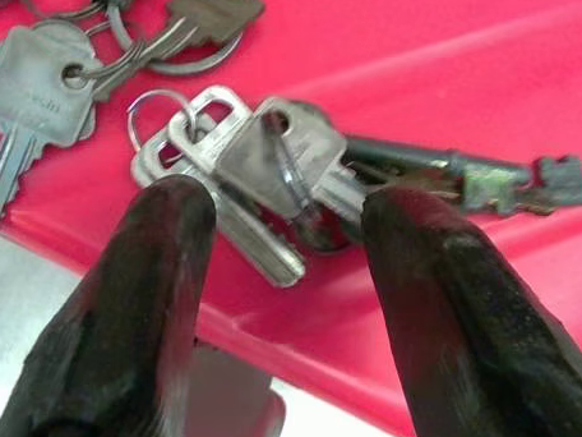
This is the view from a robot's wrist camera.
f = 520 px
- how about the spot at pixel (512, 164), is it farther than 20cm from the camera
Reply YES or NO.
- NO
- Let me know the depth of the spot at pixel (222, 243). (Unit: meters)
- Estimated at 0.125m.
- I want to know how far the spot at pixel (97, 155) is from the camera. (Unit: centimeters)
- The depth is 12.4cm.
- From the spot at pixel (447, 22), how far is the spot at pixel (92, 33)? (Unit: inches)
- Looks like 3.6in.
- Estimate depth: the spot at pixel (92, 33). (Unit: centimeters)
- Approximately 12.3cm.
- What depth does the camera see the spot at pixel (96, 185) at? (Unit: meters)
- About 0.124m from the camera.
